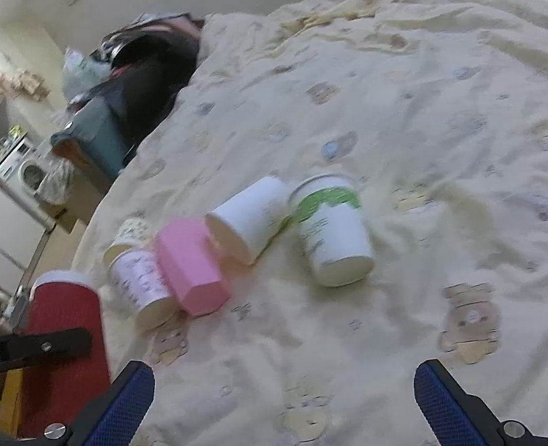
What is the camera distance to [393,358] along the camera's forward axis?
8.27 inches

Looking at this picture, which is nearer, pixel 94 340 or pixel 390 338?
pixel 94 340

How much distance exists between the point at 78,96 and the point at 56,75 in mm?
2727

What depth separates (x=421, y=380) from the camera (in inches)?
3.64

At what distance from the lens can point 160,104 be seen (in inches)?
36.44

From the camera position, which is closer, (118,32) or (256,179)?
(256,179)

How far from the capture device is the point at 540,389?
135 mm

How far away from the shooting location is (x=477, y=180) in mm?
278

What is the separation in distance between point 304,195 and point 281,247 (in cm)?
7.6

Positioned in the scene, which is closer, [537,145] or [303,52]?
[537,145]

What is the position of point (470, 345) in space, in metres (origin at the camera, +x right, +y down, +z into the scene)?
(0.145, 0.084, 0.187)

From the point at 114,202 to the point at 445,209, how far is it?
19.59 inches

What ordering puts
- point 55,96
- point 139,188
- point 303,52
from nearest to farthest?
1. point 139,188
2. point 303,52
3. point 55,96

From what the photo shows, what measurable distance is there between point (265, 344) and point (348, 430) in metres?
0.109

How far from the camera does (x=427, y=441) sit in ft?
0.503

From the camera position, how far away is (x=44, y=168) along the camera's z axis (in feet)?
7.830

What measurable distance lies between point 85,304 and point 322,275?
194mm

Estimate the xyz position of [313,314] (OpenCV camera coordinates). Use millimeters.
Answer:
(34, 79, 266)

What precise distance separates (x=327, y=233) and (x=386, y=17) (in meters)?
0.835

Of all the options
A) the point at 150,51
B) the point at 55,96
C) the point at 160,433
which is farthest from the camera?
the point at 55,96

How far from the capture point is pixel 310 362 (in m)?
0.231

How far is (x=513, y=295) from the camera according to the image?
0.636ft

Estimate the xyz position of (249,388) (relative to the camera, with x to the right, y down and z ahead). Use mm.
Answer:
(-22, 136, 237)
